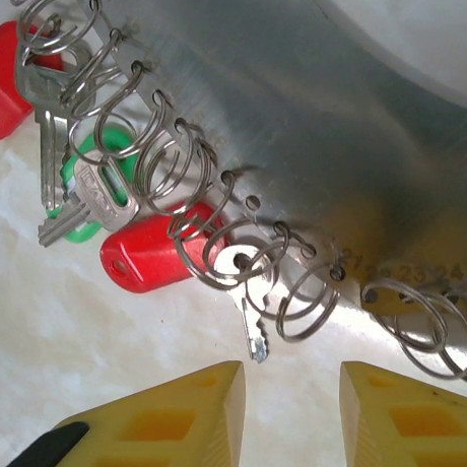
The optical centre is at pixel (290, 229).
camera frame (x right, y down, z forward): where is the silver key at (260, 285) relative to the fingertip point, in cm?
(-0.9, -1.9, 2.4)
